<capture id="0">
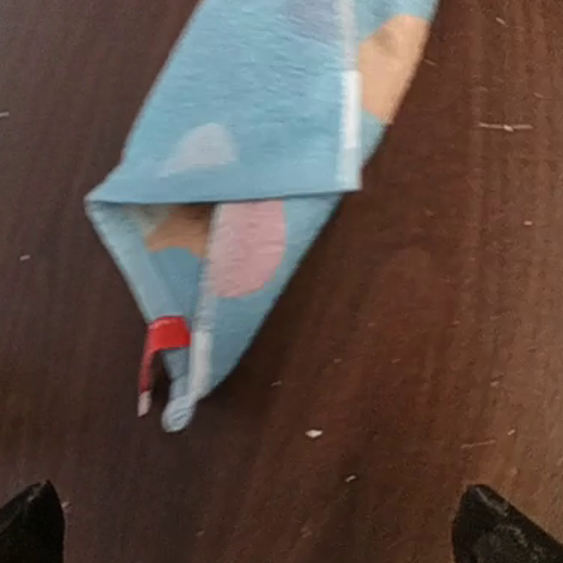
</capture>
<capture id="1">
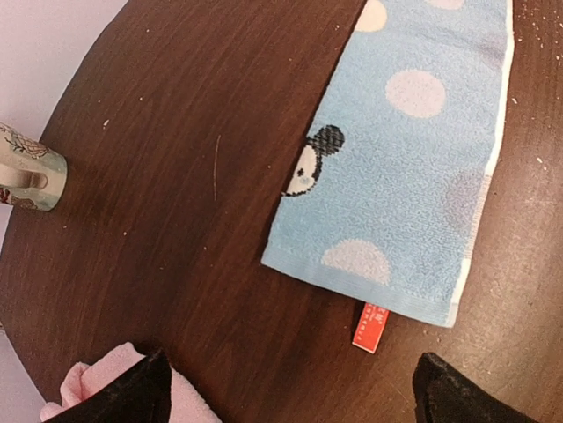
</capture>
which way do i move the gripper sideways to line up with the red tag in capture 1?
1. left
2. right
2
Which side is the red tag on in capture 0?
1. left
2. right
1
